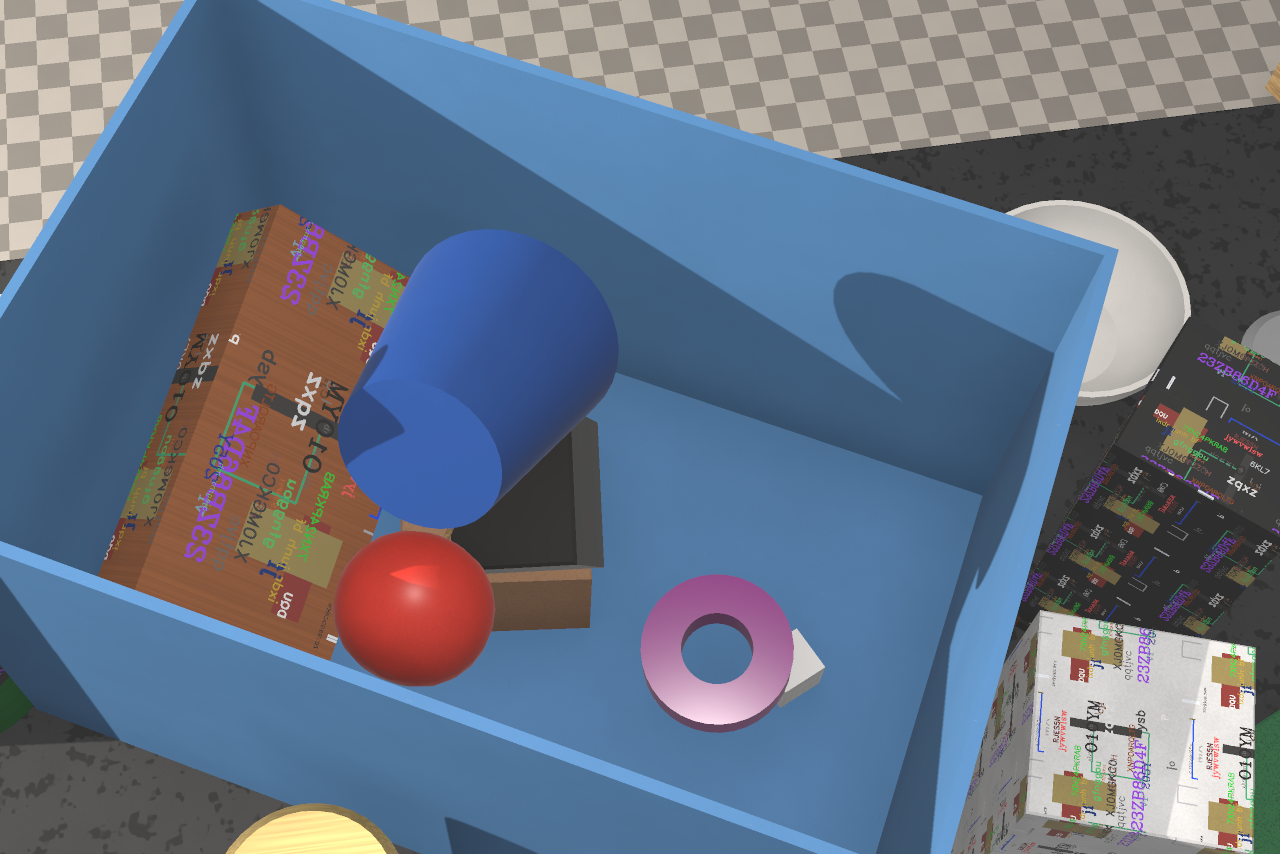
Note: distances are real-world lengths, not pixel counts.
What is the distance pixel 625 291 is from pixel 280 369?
0.17 meters

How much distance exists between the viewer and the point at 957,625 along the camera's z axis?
765mm

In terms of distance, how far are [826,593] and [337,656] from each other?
0.23m

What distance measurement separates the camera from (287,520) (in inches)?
29.59

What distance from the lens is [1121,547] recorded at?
0.73m

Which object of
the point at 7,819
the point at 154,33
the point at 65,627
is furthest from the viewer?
the point at 154,33

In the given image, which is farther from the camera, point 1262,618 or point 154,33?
point 154,33

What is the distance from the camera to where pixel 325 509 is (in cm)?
76.4

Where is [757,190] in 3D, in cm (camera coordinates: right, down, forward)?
(4.7, -9.5, 71.7)

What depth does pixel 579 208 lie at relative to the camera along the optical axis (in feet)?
2.54

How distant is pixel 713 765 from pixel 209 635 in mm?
283

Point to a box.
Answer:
(261, 438)

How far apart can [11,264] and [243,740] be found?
0.33 m

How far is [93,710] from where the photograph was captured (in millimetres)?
763

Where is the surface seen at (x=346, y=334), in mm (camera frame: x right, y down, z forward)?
(-127, -40, 772)

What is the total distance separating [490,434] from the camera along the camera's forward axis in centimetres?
60.9

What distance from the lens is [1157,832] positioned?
601mm

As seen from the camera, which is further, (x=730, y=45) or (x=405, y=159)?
(x=730, y=45)
